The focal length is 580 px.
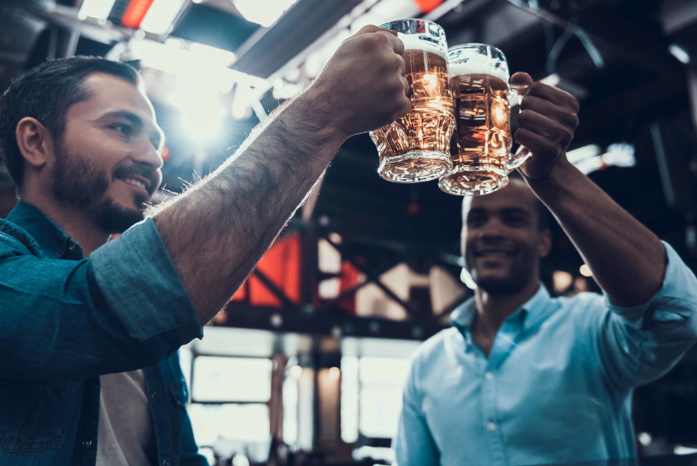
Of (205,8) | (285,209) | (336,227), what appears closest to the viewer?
(285,209)

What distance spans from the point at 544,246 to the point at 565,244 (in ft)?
29.9

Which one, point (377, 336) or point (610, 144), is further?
point (377, 336)

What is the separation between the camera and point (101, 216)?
4.05 feet

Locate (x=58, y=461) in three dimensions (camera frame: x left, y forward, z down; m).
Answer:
(0.43, 0.86, 0.34)

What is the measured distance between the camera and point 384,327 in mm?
8922

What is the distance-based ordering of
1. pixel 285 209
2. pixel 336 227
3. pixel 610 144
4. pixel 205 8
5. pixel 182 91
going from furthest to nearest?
pixel 336 227
pixel 610 144
pixel 182 91
pixel 205 8
pixel 285 209

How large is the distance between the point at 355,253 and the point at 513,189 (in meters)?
8.03

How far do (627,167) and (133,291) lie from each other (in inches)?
320

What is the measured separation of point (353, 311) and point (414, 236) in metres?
1.59

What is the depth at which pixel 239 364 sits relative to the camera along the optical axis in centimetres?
1059

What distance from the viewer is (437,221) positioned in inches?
388

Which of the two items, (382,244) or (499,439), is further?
(382,244)

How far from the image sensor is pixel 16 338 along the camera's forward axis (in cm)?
70

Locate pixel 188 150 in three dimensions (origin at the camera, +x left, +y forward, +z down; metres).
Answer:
(1.36, 4.91, -0.70)

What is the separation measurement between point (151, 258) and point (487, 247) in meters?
1.21

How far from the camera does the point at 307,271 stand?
8.46 m

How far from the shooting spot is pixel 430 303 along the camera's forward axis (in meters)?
10.4

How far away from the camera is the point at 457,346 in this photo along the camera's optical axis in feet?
5.95

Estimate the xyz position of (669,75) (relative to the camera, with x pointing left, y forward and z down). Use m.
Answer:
(-2.80, 5.02, -1.37)

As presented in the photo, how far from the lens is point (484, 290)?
177 centimetres

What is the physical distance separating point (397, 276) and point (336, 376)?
7.45 feet
